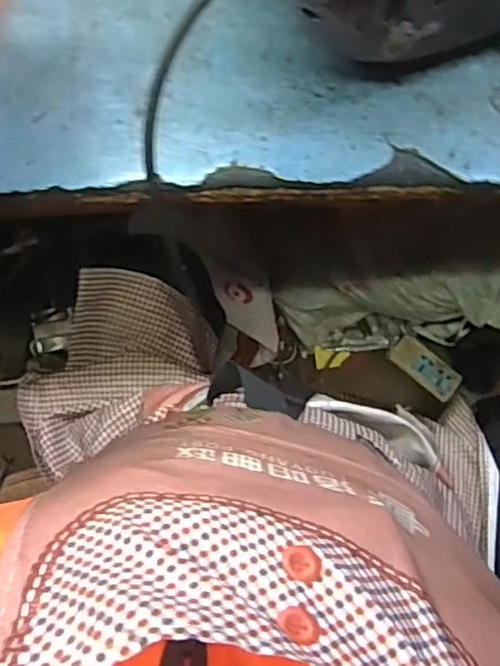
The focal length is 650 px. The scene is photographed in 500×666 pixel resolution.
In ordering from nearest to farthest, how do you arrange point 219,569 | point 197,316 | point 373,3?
point 219,569
point 373,3
point 197,316

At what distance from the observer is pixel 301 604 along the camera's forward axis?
0.789ft

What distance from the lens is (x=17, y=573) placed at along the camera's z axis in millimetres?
245

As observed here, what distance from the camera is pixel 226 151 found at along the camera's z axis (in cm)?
43.9

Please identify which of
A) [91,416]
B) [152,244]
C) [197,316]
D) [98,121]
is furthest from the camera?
[152,244]

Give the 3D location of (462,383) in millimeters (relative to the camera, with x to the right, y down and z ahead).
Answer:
(416, 102, 1255)

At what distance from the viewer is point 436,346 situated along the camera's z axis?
1.24 m

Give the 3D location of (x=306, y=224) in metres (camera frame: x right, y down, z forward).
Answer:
(0.088, -0.162, 1.043)

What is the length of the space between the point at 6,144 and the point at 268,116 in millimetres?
167

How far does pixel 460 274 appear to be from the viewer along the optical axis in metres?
0.97

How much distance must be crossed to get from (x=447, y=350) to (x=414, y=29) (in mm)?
919

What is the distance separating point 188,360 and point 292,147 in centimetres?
29.5

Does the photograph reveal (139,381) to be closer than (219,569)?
No

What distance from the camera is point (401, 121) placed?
453 millimetres

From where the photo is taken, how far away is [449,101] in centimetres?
45.9

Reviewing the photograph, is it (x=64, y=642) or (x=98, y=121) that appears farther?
(x=98, y=121)

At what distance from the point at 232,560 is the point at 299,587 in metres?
0.03

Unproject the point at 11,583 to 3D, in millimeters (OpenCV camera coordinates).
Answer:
(-93, 97, 239)

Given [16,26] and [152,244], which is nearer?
[16,26]

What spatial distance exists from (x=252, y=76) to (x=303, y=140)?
0.176 ft

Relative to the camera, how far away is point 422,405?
4.074 feet

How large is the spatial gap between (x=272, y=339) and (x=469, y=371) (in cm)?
39.3

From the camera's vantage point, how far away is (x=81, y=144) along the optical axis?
43.9 centimetres
